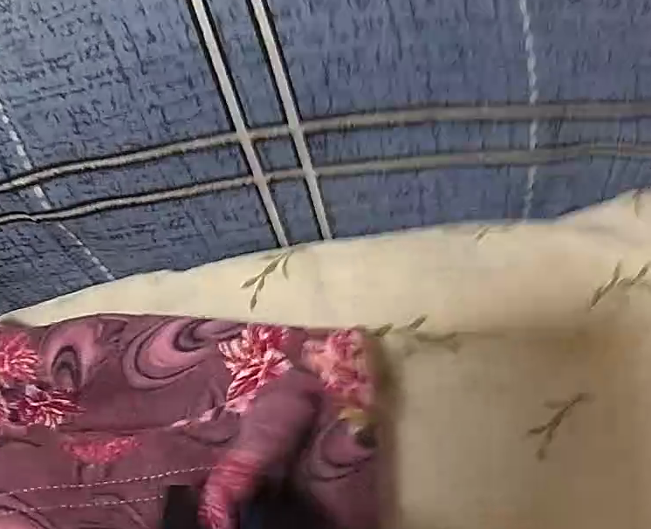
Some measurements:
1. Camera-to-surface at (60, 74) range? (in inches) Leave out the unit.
5.6
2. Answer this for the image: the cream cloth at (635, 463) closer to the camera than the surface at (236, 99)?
Yes.
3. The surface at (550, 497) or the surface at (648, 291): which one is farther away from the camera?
surface at (648, 291)
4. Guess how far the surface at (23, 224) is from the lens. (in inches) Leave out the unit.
6.7
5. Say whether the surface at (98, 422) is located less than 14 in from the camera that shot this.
Yes.
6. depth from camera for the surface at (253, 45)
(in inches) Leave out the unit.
5.7
